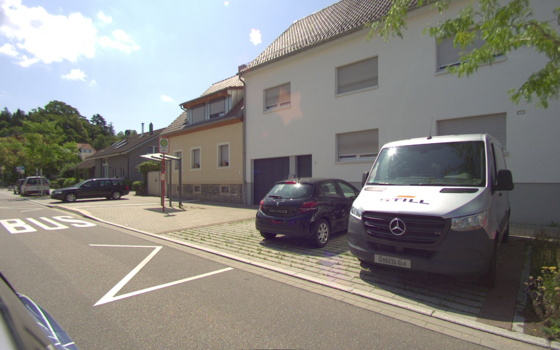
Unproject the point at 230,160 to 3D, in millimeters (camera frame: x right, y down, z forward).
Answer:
(-2728, -769, 17483)

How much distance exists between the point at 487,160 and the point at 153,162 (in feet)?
83.4

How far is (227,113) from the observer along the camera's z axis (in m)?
17.0

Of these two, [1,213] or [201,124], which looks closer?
[1,213]

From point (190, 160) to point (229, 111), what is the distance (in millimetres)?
5604

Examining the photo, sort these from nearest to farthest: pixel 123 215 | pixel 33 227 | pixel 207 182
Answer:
1. pixel 33 227
2. pixel 123 215
3. pixel 207 182

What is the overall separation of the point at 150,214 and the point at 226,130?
871cm

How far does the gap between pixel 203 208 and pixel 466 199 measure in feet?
32.3

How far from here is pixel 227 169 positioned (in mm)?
17661

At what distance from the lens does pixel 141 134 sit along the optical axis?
37212 millimetres

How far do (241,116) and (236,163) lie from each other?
267 cm

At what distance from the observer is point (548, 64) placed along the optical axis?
4824 mm

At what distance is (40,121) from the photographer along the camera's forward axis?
986 inches

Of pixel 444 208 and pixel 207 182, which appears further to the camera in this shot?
pixel 207 182

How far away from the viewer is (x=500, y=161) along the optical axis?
5.00 m

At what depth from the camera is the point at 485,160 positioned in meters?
5.12

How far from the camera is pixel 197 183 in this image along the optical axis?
20298 mm

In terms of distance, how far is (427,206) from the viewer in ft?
12.4

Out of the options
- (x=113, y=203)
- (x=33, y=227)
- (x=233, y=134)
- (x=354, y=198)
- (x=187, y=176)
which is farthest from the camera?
(x=187, y=176)

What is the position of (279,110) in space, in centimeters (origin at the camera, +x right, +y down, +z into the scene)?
(20, -319, 1497)

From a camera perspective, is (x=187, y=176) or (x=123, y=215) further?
(x=187, y=176)

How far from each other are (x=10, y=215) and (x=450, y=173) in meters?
13.4

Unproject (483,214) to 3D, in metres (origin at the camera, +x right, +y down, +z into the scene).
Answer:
(2.60, 0.50, 3.65)
